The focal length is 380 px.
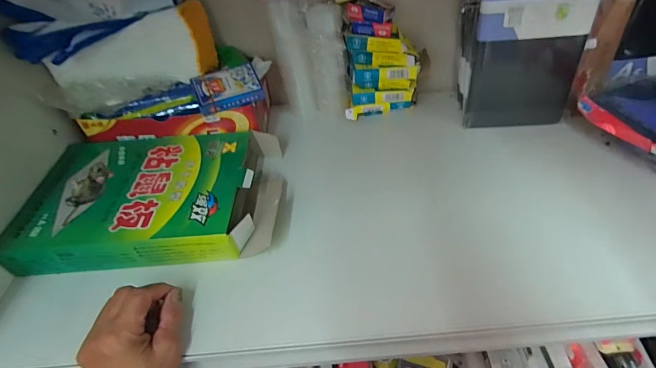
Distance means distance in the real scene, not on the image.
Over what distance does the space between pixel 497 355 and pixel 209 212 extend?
22.98 inches

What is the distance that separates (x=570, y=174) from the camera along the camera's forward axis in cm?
51.3

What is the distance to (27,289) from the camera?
459 mm

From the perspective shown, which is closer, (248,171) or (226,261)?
(226,261)

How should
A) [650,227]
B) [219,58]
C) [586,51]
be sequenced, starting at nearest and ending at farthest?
[650,227], [586,51], [219,58]

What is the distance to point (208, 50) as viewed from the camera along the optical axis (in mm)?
566

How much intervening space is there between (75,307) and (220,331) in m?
0.191

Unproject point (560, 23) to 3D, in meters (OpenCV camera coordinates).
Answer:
(0.305, -0.211, 0.473)

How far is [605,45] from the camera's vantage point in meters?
0.511

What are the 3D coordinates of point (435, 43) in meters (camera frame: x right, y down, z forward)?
(0.184, -0.242, 0.635)

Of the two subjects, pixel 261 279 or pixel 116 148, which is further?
pixel 116 148

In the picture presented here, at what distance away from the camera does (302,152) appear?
605mm

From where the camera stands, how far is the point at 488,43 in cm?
52.0

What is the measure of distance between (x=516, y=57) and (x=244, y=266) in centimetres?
47.3

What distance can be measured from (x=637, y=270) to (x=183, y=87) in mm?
633

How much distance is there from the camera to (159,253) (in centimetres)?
46.1

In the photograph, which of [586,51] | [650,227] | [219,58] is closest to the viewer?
[650,227]

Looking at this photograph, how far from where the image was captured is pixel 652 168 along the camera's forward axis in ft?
1.591

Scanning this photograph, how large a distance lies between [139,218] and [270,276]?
0.168 m

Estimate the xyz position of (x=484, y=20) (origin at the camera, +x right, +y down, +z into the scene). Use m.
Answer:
(0.208, -0.218, 0.488)

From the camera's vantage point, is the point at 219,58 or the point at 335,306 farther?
the point at 219,58

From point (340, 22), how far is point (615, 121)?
1.305 feet

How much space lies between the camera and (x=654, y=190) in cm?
46.4
